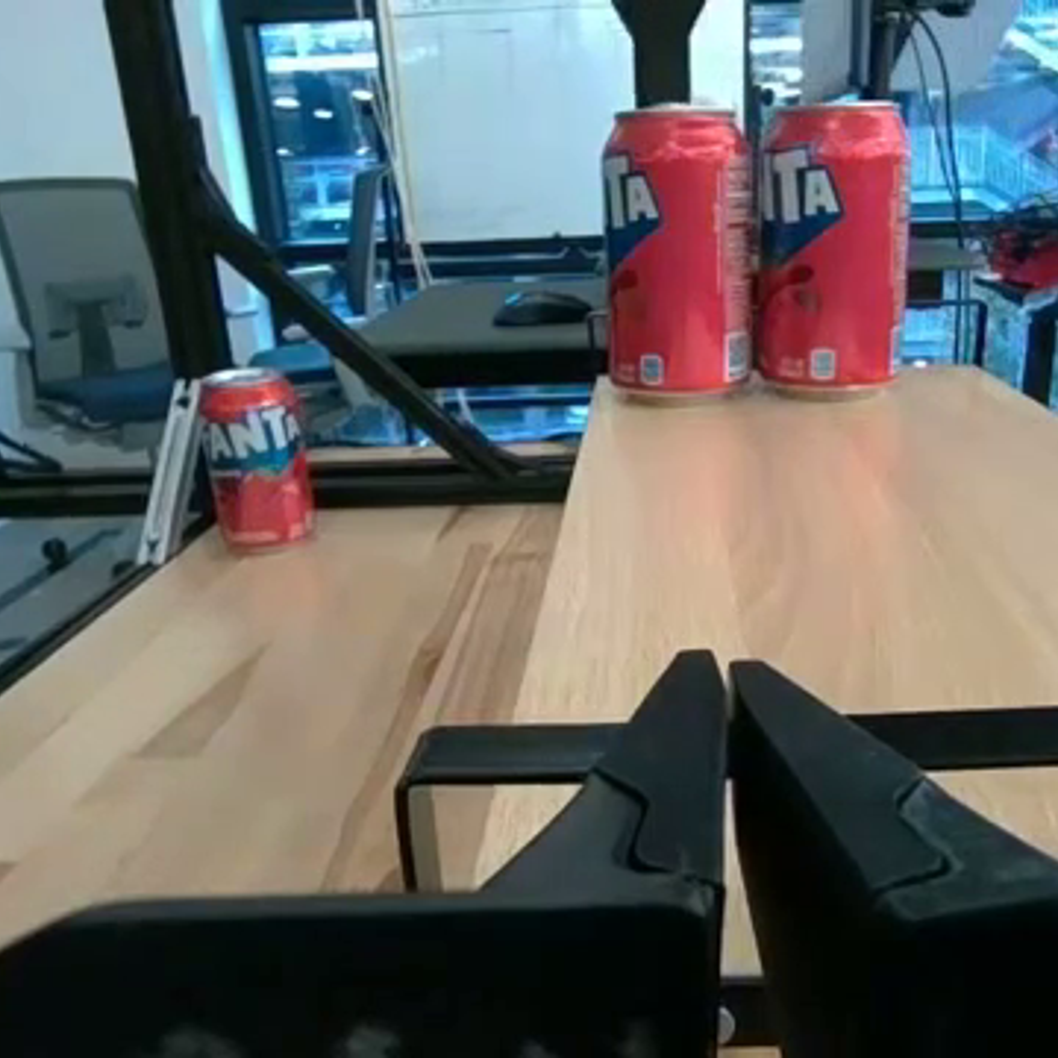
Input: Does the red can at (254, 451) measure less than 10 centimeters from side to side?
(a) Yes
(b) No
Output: (a)
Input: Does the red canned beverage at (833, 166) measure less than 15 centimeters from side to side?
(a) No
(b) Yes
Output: (b)
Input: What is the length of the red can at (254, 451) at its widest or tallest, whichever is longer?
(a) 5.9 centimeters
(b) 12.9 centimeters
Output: (b)
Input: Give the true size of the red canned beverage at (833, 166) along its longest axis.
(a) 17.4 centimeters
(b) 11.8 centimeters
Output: (b)
